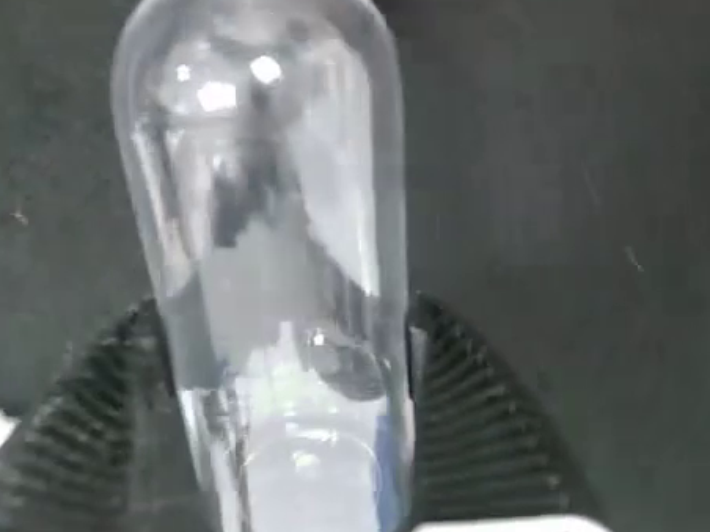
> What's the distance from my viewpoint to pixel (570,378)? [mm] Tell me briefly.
The depth of pixel (570,378) is 170 mm.
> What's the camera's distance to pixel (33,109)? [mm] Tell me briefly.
The distance from the camera to pixel (33,109) is 124 mm.
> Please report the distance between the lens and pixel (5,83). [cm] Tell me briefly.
Pixel (5,83) sits 12.1 cm from the camera.
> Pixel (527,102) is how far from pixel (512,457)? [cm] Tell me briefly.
Measured point to point, pixel (512,457) and pixel (527,102) are 7.1 cm apart.
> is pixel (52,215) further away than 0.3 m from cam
nope
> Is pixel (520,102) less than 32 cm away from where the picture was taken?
yep
